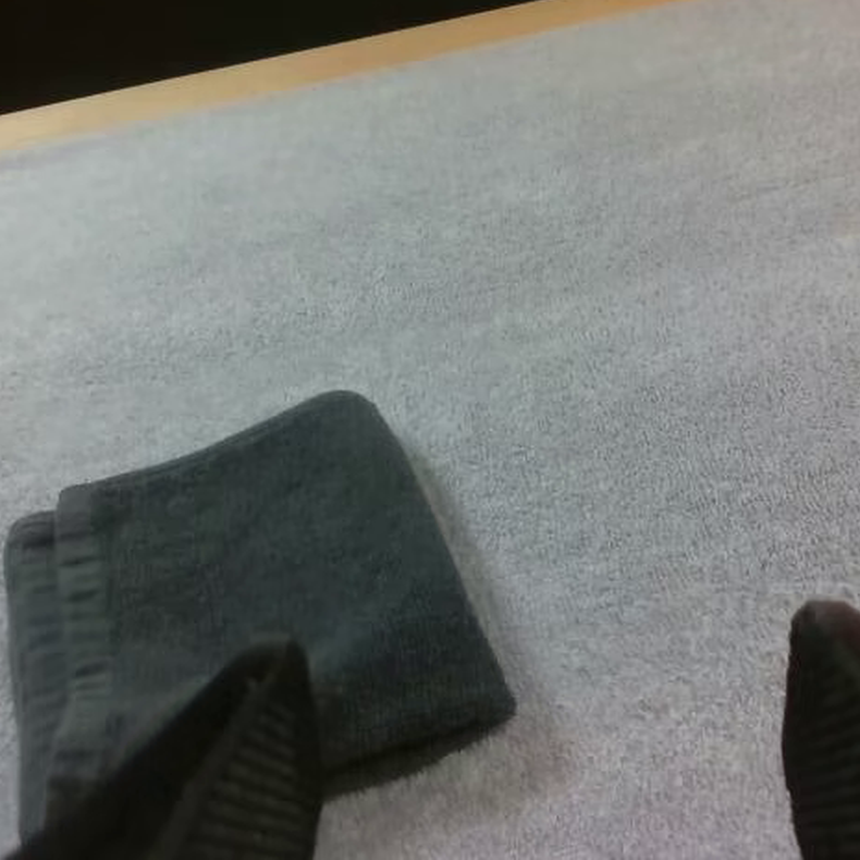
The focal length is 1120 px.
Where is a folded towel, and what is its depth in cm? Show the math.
Location: (239, 592)
Opposite edges: (12, 674), (449, 548)
Size in pixels = √((449 - 12)² + (674 - 548)²) = 455 px
Physical size ≈ 14.5 cm
Distance from the camera = focal length · physical size / size in pixels = 1120 · 14.5 / 455 = 35.7 cm
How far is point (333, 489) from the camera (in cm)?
39.0
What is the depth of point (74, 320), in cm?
53.4
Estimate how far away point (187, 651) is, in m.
0.351
